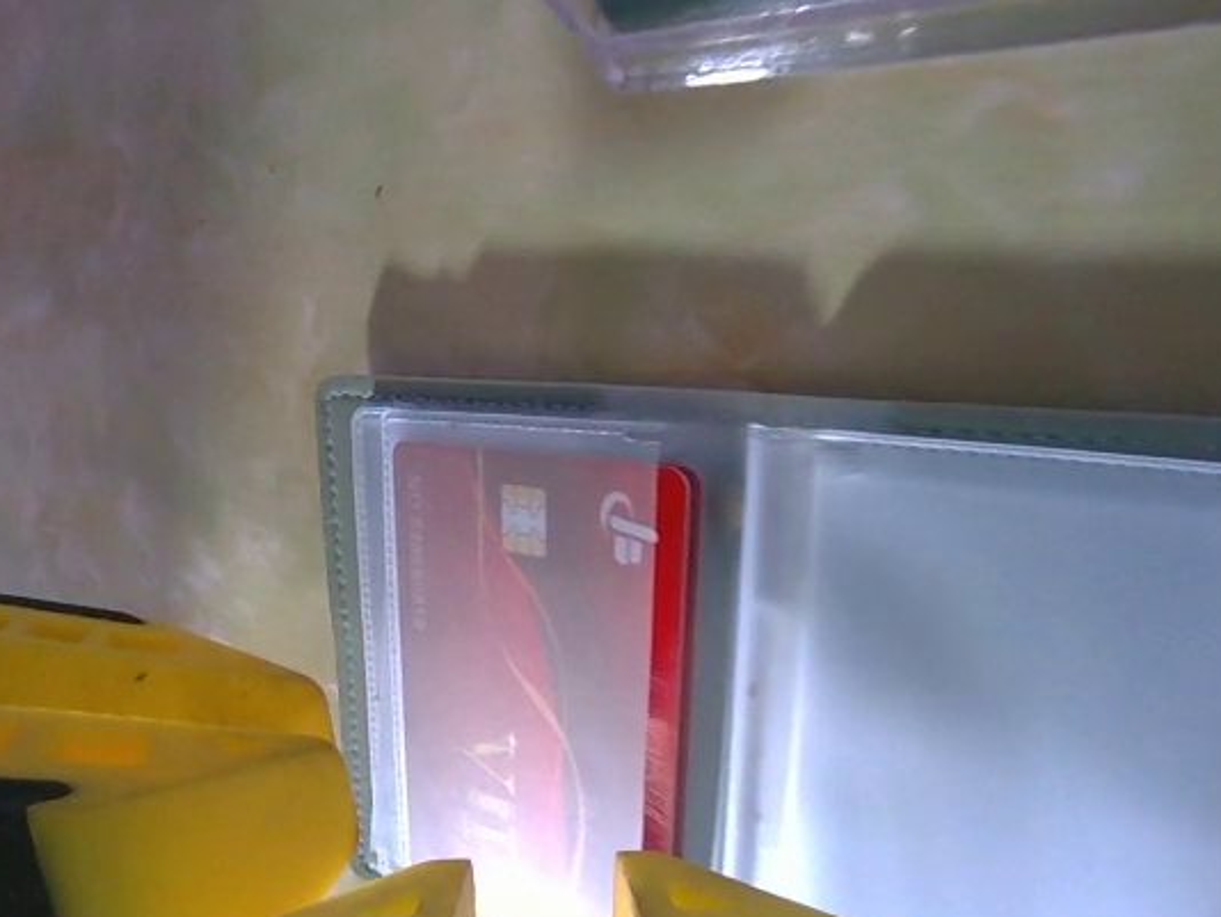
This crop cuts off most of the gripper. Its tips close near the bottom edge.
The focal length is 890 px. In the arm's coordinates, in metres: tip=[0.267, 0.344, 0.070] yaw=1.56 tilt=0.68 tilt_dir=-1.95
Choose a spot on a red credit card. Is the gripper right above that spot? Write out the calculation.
Red credit card: at (545, 572)
Where the gripper would land: (731, 749)
Offset right in the picture ~ -0.030 m
Offset up in the picture ~ 0.023 m
Picture right, in the arm's axes = (cos(yaw), sin(yaw)) = (cos(1.56), sin(1.56)) = (0.011, 1.000)
Picture up, in the arm's axes = (-sin(yaw), cos(yaw)) = (-1.000, 0.011)
Move = offset right * picture right + offset up * picture up = -0.030 * (0.011, 1.000) + 0.023 * (-1.000, 0.011) = (-0.023, -0.030) m
Goal = tip + move = (0.267, 0.344) + (-0.023, -0.030) = (0.244, 0.314) m
Length of the move = sqrt((-0.023)**2 + (-0.030)**2) = 0.038 m
Lined up (within 0.02 m)? 0.038 >= 0.02, so no
